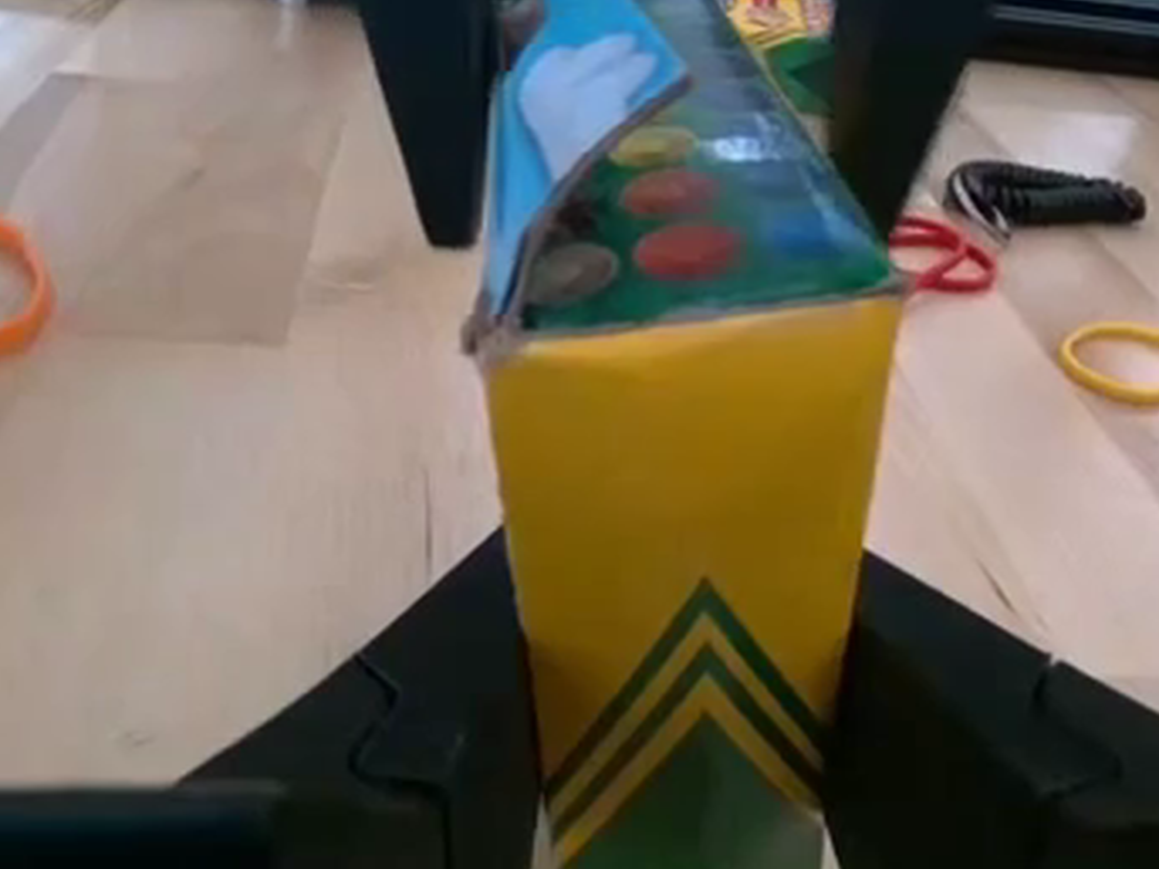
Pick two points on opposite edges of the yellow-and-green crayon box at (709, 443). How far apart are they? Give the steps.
True span ~ 2.5 cm
Opposite edges: (490, 426), (874, 456)
Span in pixels = sqrt((874 - 490)**2 + (456 - 426)**2) = 385 px
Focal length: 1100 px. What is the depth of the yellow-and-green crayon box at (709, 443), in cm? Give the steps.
Distance = focal length * true span / span in pixels = 1100 * 2.5 / 385 = 7.1 cm
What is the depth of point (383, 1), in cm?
8.4
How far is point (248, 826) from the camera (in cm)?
3.5
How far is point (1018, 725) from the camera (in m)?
0.065
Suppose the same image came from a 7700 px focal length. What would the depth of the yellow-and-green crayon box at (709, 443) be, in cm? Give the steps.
Distance = focal length * true span / span in pixels = 7700 * 2.5 / 385 = 50.0 cm
